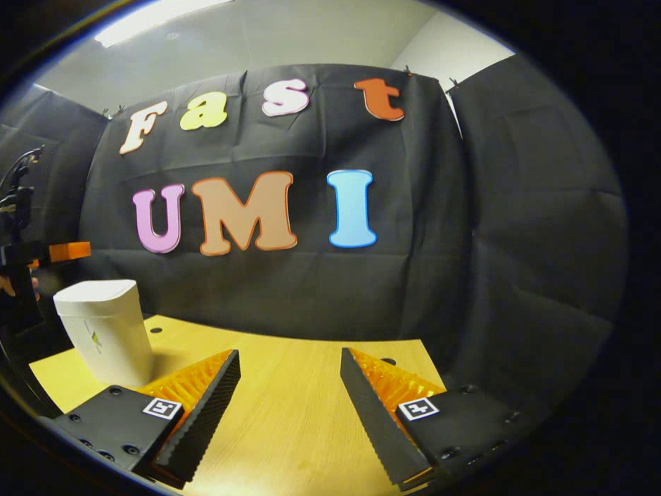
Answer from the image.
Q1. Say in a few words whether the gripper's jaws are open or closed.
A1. They are open.

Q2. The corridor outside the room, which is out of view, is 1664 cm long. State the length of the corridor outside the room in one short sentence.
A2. The corridor is 1664 cm long.

Q3. How far off is the point at (384,138) from whoever took this picture? Report lengths in cm. No need to be exact. Don't use digits.
A3. seventy-six centimetres

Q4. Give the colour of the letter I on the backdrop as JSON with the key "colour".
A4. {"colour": "blue"}

Q5. What depth does the camera see the bin @ (104,333) at? Report lengths in cm. No need to be exact. Don't use digits.
A5. twenty-six centimetres

Q6. How far is it from the point at (320,236) over to the point at (384,138)? Report lengths in cm. No need to be exact. Don't use digits.
A6. forty-eight centimetres

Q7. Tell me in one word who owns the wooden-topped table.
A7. Unknown

Q8. distance the bin @ (104,333) and the point at (445,318)
Report lengths in cm. No need to be exact. Don't use digits.
A8. one hundred eight centimetres

